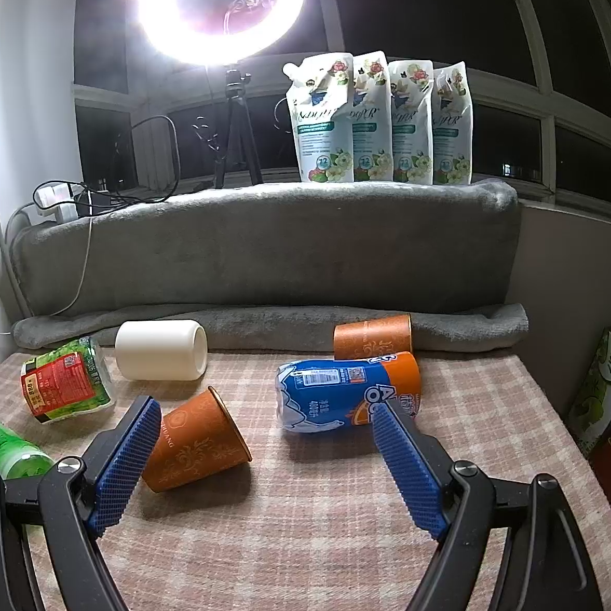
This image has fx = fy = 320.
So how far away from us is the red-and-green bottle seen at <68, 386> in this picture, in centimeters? About 28.4 cm from the camera.
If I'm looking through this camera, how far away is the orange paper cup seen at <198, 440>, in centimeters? I'd estimate 22.2 cm.
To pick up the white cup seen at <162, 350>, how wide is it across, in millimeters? Roughly 71 mm.
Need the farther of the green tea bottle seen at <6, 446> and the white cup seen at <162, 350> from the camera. My answer is the white cup.
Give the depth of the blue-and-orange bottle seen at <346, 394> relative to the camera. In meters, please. 0.254 m.
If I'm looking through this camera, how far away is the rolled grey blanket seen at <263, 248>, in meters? Its depth is about 0.405 m.
